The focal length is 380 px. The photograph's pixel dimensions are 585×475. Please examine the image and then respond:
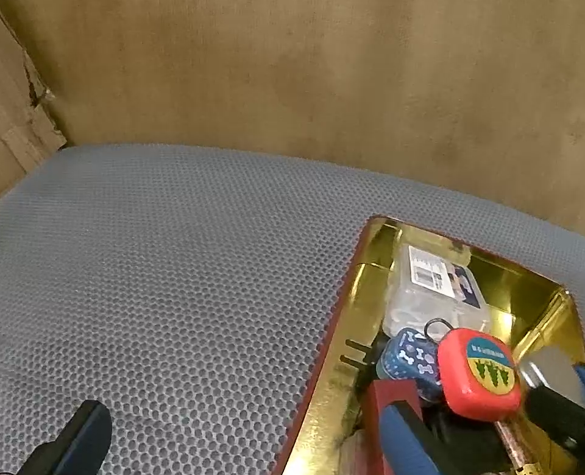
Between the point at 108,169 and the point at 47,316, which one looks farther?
the point at 108,169

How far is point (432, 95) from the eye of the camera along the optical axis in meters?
0.298

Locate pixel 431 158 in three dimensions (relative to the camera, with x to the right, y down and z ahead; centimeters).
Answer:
(13.2, -7.8, 33.1)

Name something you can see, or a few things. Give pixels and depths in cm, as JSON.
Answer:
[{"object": "grey mat", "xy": [151, 278], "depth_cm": 20.2}]

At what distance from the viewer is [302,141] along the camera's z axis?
34.5 centimetres

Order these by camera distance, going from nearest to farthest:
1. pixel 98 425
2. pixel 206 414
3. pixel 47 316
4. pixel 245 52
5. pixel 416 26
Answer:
pixel 98 425 → pixel 206 414 → pixel 47 316 → pixel 416 26 → pixel 245 52

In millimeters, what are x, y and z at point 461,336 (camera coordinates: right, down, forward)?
(86, 46, 168)

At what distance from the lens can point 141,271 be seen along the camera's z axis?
8.11 inches

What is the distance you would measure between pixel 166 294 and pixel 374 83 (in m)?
0.243

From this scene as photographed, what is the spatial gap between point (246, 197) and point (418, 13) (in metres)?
0.214

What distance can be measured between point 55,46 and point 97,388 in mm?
360

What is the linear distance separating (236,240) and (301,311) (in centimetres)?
7.0

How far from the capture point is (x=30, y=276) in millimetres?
192

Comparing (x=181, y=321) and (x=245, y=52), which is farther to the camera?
(x=245, y=52)

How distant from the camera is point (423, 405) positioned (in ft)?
0.521

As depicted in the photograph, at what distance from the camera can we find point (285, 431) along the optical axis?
5.47 inches

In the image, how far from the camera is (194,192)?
0.284m

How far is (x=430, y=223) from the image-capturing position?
0.287m
